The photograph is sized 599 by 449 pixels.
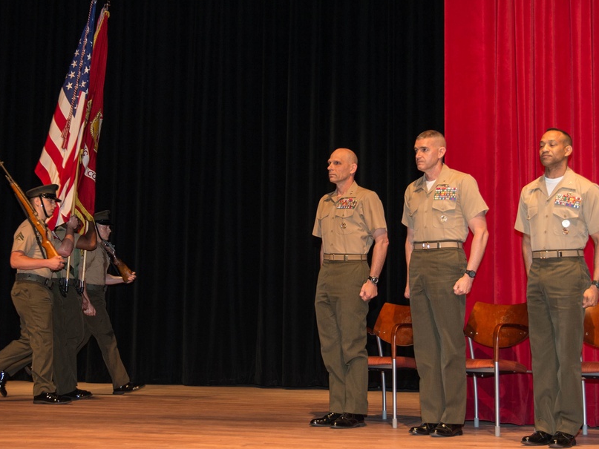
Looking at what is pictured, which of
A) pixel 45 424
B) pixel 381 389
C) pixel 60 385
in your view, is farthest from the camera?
pixel 381 389

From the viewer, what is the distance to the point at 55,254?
5.78 metres

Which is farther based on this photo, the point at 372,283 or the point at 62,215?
the point at 62,215

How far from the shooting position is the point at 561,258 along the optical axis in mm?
4123

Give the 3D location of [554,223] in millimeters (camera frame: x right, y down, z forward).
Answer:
(1361, -4, 4153)

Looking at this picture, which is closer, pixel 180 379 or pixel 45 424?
pixel 45 424

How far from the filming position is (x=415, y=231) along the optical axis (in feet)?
14.8

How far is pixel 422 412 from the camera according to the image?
4.42 m

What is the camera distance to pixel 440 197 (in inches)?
173

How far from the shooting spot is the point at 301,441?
4.21 m

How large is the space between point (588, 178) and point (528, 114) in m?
0.58

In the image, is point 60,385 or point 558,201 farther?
point 60,385

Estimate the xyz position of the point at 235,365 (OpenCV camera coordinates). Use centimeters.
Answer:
(-64, 141, 784)

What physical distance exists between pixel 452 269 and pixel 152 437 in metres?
1.89

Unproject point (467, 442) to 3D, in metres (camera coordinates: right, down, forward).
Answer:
(0.90, 1.16, 4.16)

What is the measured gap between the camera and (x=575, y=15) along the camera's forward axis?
5.10 m

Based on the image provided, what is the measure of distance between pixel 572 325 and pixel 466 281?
1.92 feet

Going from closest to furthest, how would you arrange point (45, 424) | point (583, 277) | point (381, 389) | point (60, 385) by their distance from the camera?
point (583, 277)
point (45, 424)
point (60, 385)
point (381, 389)

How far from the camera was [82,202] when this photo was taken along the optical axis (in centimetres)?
729

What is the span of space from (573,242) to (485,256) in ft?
3.82

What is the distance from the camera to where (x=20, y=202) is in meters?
6.08

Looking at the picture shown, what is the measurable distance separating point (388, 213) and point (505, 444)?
3566 mm

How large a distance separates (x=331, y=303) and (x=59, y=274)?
99.4 inches
